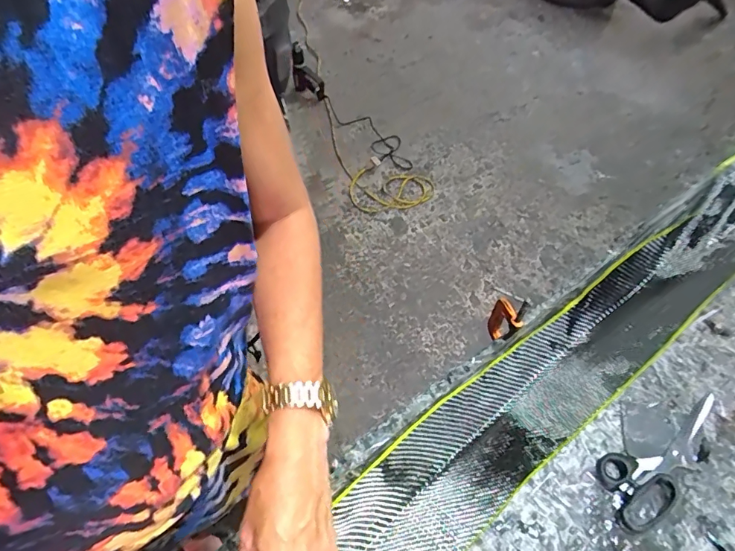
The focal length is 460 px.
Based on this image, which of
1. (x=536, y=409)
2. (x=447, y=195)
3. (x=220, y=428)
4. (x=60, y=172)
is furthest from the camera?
(x=447, y=195)

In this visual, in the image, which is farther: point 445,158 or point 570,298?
point 445,158

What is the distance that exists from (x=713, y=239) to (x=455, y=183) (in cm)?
150.5

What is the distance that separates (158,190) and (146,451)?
195mm

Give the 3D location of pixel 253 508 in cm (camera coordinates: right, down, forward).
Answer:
(-8.9, 18.3, 35.8)

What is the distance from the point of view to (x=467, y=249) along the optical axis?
1.884 m

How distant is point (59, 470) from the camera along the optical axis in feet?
0.895

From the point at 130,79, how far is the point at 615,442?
65.5cm

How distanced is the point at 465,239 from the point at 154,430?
1.659 meters

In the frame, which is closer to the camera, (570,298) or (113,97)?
(113,97)

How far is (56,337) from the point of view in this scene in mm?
239

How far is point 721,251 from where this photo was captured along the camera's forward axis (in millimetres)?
674

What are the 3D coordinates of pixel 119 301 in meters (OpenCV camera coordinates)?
(-0.140, 0.014, 0.257)

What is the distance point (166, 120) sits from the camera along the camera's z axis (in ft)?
0.770

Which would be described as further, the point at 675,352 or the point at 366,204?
the point at 366,204

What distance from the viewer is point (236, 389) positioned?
0.442 metres

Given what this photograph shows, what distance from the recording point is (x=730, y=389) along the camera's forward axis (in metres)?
0.640

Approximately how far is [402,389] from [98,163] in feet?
4.308

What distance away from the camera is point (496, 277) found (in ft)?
5.762

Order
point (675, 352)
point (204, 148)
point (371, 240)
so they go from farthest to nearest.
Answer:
point (371, 240) > point (675, 352) > point (204, 148)

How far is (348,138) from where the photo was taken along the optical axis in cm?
230.3

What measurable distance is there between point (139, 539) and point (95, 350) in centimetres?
21.1

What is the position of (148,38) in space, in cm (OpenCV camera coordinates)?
(-10.1, -10.9, 21.0)
